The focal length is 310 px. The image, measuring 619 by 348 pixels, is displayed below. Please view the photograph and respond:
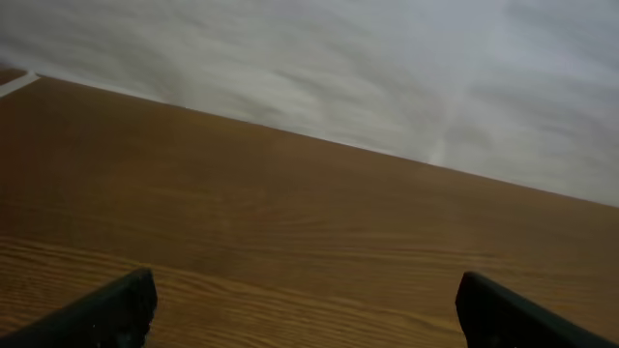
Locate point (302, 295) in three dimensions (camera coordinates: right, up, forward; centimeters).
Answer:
(0.0, -11.8, 30.7)

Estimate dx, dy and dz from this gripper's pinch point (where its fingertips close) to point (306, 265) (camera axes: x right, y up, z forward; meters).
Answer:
(0.004, -0.063, 0.246)

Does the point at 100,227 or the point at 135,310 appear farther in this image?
the point at 100,227

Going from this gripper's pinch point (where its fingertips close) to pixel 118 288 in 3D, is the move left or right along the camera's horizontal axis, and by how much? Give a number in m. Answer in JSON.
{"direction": "left", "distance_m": 0.049}

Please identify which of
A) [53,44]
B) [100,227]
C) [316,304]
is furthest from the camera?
[53,44]

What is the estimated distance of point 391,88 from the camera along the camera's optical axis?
59.1cm

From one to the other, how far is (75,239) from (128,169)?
0.134 meters

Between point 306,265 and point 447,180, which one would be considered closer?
point 306,265

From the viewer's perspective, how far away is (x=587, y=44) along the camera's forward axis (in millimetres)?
534

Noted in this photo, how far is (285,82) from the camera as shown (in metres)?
0.599

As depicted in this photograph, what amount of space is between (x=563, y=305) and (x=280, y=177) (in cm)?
39.5

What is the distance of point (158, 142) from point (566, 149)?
771mm

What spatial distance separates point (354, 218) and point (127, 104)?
475 millimetres

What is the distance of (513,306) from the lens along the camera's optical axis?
0.071 m

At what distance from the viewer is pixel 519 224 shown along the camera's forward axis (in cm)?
51.6

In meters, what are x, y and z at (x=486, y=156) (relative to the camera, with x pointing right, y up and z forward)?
(0.381, 0.039, 0.643)

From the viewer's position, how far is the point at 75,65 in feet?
1.978

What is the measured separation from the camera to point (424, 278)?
36.2 centimetres

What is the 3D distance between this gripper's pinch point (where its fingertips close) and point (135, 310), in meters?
0.049

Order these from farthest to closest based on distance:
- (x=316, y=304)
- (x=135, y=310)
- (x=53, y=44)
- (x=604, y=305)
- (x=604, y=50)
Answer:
(x=53, y=44) → (x=604, y=50) → (x=604, y=305) → (x=316, y=304) → (x=135, y=310)

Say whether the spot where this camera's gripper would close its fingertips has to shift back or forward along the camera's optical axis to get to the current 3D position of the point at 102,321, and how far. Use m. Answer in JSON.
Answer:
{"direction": "back", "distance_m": 0.021}

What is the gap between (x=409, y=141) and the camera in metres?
0.640

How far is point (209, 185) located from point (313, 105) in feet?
0.931

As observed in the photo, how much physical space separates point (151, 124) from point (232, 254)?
33.4 centimetres

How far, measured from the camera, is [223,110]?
0.634 metres

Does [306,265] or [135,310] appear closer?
[135,310]

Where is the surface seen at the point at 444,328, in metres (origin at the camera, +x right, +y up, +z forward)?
(0.140, -0.151, 0.307)
